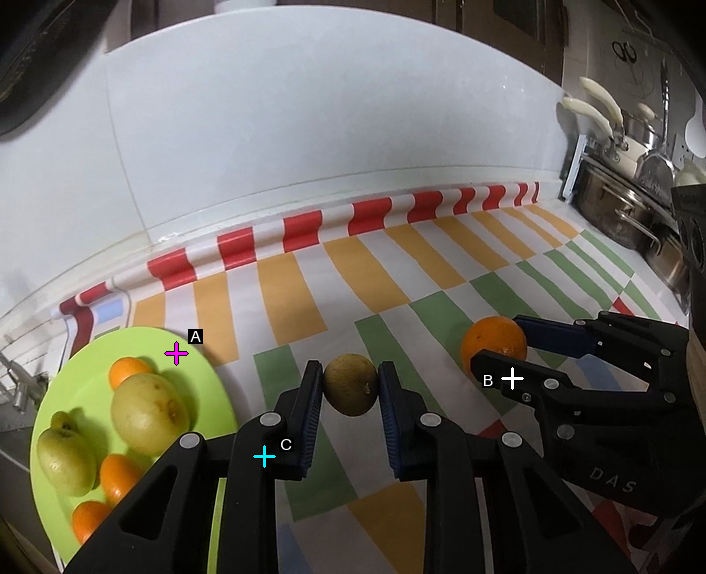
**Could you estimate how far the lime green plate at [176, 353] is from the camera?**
Approx. 15.9 cm

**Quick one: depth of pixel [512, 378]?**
Approx. 10.5 cm

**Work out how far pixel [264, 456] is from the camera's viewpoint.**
Approx. 6.3 cm

